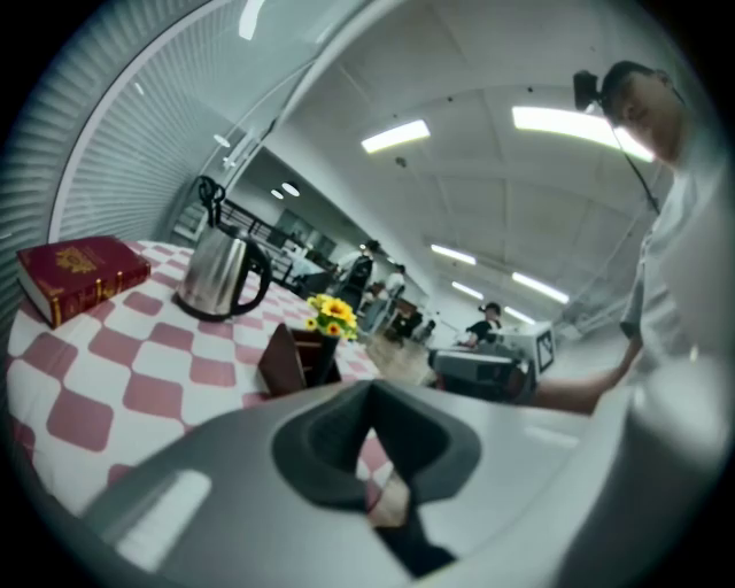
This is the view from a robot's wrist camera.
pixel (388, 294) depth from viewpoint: 3.8 metres
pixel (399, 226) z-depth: 4.7 metres
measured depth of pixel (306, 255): 3.3 metres
